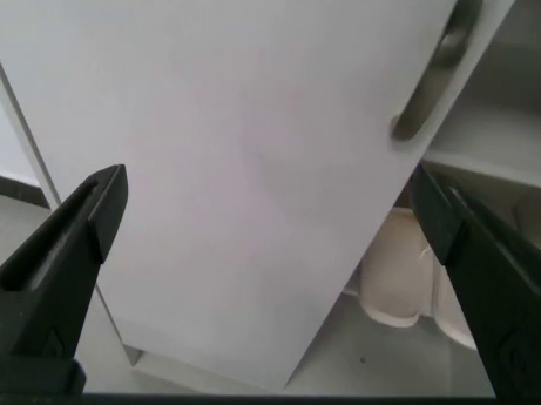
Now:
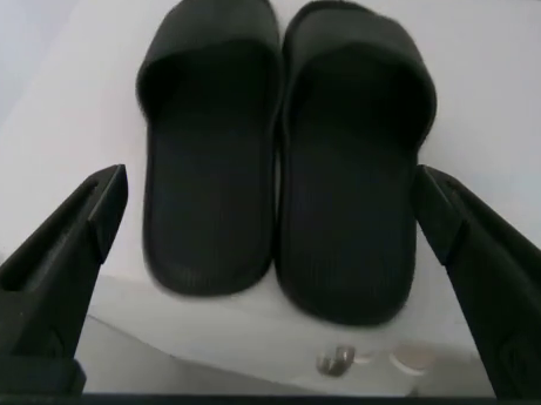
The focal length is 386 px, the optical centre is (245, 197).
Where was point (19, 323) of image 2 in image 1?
on the gripper
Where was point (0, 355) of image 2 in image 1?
on the gripper
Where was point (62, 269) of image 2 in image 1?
on the gripper
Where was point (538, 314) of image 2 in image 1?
on the gripper
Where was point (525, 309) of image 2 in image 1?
on the gripper
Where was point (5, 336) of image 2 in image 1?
on the gripper
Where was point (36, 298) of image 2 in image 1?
on the gripper
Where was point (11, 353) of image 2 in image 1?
on the gripper
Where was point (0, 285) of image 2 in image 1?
on the gripper
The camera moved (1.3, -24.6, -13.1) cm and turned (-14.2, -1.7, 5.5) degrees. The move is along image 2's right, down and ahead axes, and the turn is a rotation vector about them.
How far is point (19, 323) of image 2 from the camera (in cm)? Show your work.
In image 1: it moves with the camera, so can't triangulate
Depth by eye ≈ 6.8 cm
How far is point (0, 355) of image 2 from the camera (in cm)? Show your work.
In image 1: it moves with the camera, so can't triangulate
Depth by eye ≈ 6.1 cm
